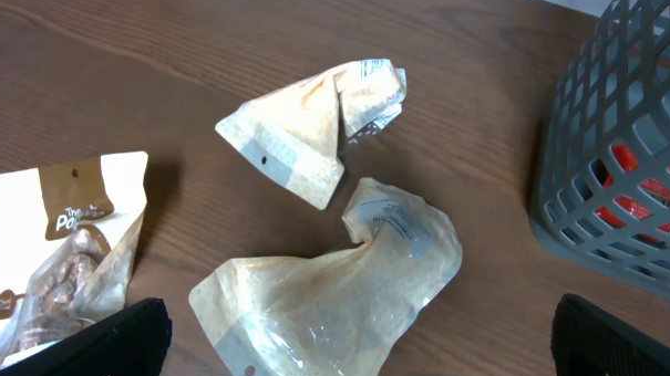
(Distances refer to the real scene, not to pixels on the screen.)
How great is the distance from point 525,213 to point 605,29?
0.174 meters

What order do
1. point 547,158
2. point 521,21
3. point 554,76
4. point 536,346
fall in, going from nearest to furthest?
1. point 536,346
2. point 547,158
3. point 554,76
4. point 521,21

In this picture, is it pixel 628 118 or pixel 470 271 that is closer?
pixel 628 118

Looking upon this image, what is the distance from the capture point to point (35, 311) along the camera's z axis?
254 mm

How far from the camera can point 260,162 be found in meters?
0.349

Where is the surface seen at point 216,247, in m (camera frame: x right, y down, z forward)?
(-0.105, 0.053, 0.320)

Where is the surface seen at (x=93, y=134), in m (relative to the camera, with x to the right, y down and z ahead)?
(-0.245, -0.054, 0.364)

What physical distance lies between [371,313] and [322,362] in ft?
0.169

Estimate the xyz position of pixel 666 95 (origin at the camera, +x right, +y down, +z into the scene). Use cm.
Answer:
(17.6, -4.9, 18.8)

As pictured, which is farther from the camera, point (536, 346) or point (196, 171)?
point (196, 171)

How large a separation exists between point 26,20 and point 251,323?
1.498 feet

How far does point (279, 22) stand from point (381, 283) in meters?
0.355

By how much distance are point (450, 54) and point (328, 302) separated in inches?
13.90

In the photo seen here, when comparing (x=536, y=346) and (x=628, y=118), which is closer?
(x=628, y=118)

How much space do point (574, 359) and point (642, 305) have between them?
0.331m

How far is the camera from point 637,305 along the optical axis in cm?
32.1

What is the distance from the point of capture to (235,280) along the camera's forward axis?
0.875 feet

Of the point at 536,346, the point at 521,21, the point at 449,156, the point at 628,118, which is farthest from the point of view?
the point at 521,21

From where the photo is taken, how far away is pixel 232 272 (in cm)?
26.5

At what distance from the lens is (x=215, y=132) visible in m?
0.376

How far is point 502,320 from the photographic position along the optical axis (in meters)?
0.308

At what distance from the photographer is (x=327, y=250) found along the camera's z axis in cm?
32.6

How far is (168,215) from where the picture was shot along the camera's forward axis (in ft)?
1.084
